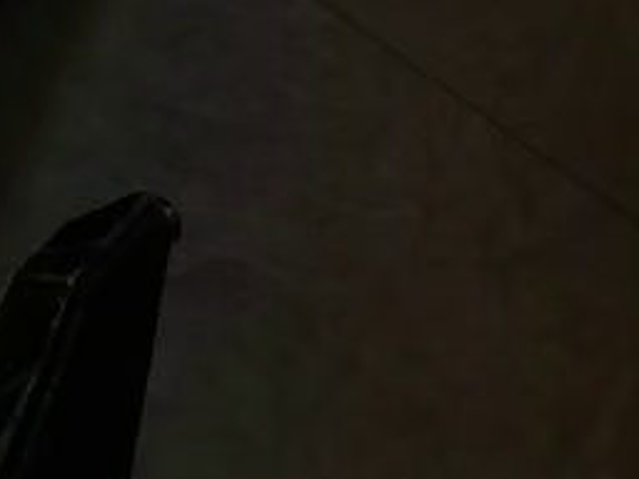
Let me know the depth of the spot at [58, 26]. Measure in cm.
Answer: It's about 49 cm away.
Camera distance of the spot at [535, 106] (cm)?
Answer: The spot at [535, 106] sits about 73 cm away.
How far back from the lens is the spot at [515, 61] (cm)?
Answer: Approximately 72 cm.
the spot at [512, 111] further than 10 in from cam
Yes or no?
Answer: Yes.
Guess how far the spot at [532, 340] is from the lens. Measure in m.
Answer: Its depth is about 0.72 m.
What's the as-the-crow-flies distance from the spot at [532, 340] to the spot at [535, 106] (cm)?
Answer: The distance is about 17 cm.
